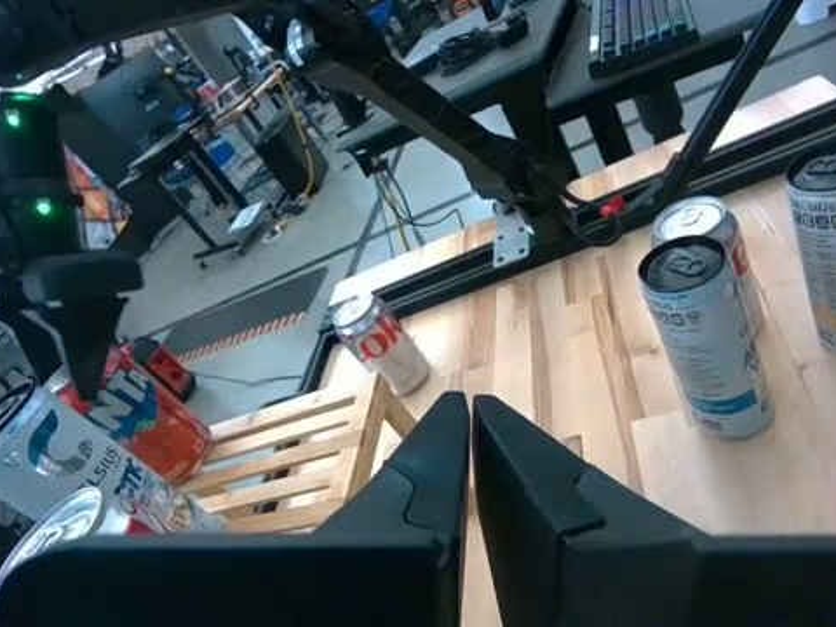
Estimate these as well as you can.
Query: If the silver-topped can at (685, 270) stays put and the red can at (136, 410) is nudged so they touch, which way is the red can at (136, 410) nudged, right or left, as the camera sees it?
[1] left [2] right
Result: 2
Query: If this photo were flipped top-to-bottom, which side of the Diet Coke can at (371, 333) would the silver-topped can at (685, 270) be on: left or right?
[1] left [2] right
Result: 2
Query: To touch the Diet Coke can at (371, 333) and then the red can at (136, 410), should the gripper travel to the right or left?
[1] left [2] right
Result: 1
